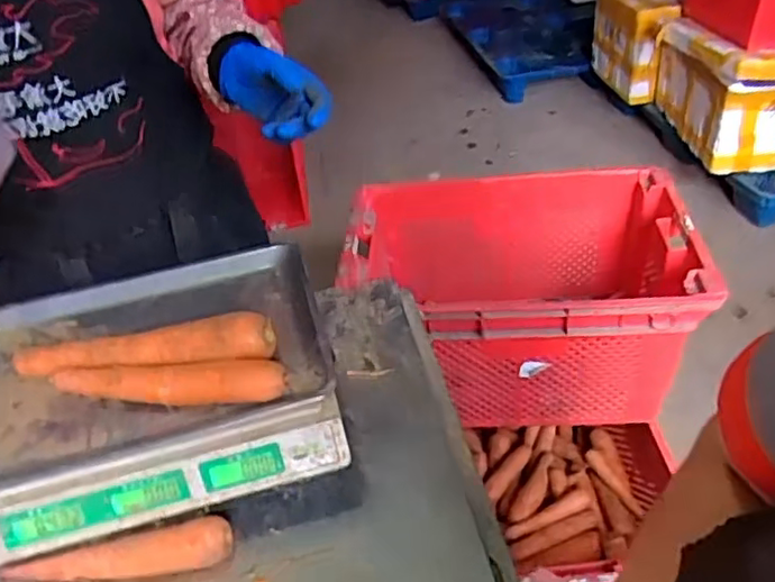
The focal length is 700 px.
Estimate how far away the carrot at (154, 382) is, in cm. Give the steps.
Edges: (57, 388), (286, 378)
Real size ≈ 19.8 cm
Size in pixels = √((286 − 57)² + (388 − 378)²) = 229 px
Distance = focal length × real size / size in pixels = 700 × 19.8 / 229 = 60.5 cm
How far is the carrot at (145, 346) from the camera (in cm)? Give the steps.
Edges: (14, 354), (274, 332)
Real size ≈ 23.3 cm
Size in pixels = √((274 − 14)² + (354 − 332)²) = 261 px
Distance = focal length × real size / size in pixels = 700 × 23.3 / 261 = 62.5 cm
